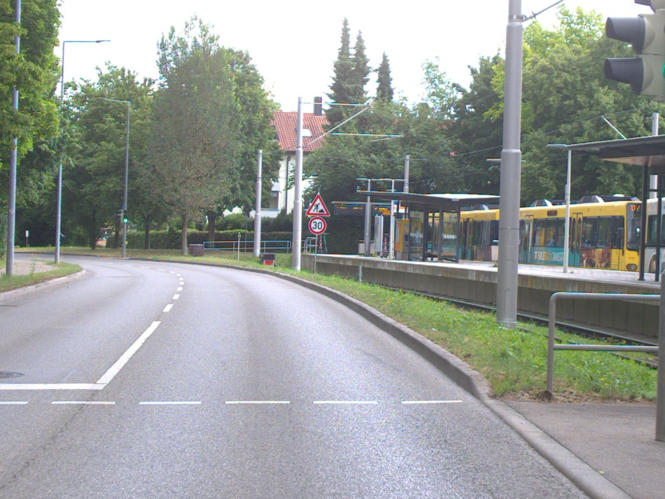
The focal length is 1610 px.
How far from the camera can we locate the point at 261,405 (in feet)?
44.8

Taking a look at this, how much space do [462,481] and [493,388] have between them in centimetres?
424

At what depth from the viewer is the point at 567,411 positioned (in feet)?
43.3

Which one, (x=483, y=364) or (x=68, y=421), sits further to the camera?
(x=483, y=364)

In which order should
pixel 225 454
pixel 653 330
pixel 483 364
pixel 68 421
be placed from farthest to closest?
pixel 653 330
pixel 483 364
pixel 68 421
pixel 225 454

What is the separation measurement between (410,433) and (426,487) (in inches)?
89.8

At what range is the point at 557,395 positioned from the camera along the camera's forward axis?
44.9ft

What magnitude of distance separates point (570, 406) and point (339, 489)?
167 inches

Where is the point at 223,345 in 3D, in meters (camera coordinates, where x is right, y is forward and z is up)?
(-1.40, 20.67, -1.22)

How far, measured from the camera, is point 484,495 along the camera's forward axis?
9.37 metres

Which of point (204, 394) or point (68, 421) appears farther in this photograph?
point (204, 394)

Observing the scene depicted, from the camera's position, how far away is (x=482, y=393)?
14198 millimetres

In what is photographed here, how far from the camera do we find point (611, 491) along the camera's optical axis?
9251 millimetres

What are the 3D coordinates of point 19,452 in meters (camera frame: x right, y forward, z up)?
(-2.09, 10.80, -1.35)

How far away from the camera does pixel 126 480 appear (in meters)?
9.70

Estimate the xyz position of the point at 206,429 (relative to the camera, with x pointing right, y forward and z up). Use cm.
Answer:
(-94, 1207, -134)

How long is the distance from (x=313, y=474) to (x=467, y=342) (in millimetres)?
8813

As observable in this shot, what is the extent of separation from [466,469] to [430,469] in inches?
12.1

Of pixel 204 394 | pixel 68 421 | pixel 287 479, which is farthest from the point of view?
pixel 204 394

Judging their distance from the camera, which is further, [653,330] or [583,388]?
[653,330]

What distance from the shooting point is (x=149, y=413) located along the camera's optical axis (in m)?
13.1

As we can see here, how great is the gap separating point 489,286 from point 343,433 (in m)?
41.4

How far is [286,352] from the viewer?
64.5ft
